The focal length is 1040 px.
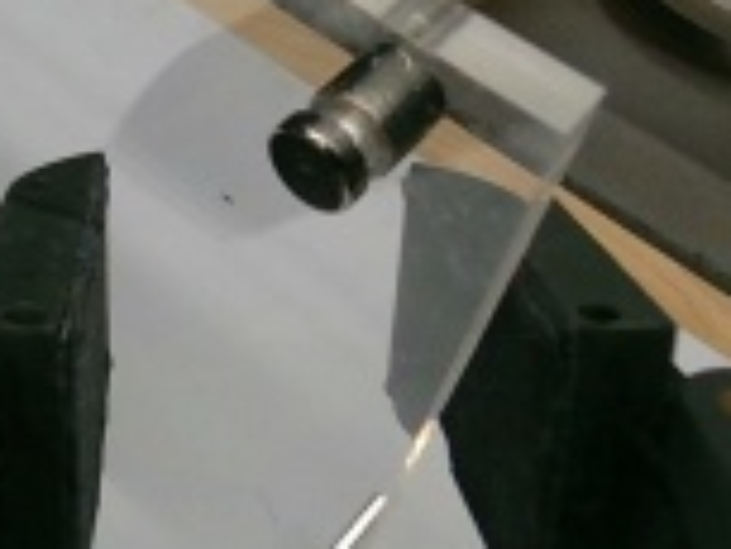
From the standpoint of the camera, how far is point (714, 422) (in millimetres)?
73

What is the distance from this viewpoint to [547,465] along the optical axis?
0.082 m

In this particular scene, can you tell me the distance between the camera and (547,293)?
0.268ft

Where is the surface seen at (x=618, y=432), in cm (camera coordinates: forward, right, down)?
(8.0, 1.8, 1.1)

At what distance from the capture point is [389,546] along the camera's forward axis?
0.314 m

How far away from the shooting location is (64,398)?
0.071 metres

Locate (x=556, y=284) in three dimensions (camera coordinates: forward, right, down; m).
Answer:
(0.082, 0.014, 0.000)

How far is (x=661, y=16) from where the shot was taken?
190.6 centimetres

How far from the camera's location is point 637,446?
0.080 metres

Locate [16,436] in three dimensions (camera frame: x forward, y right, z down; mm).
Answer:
(71, -24, 11)

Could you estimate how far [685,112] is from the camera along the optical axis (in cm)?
171.1

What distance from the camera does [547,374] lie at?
0.081 meters
